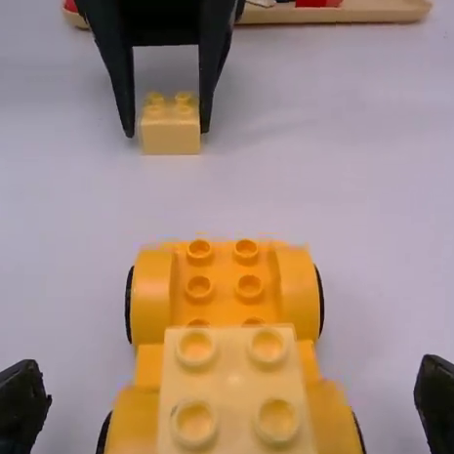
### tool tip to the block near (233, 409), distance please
1.5cm

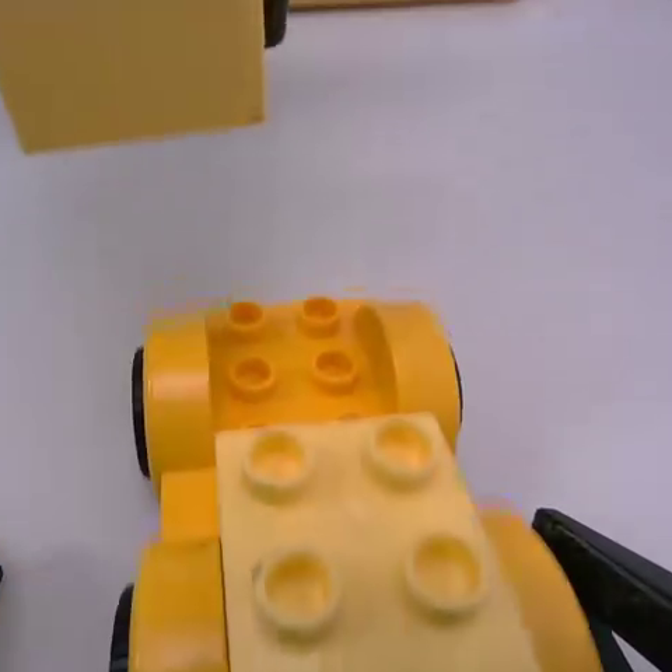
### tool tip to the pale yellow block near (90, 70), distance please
7.6cm

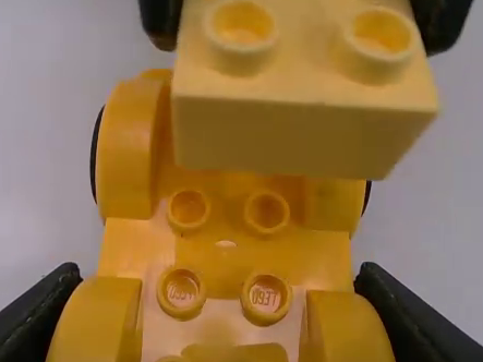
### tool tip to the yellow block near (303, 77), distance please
6.0cm

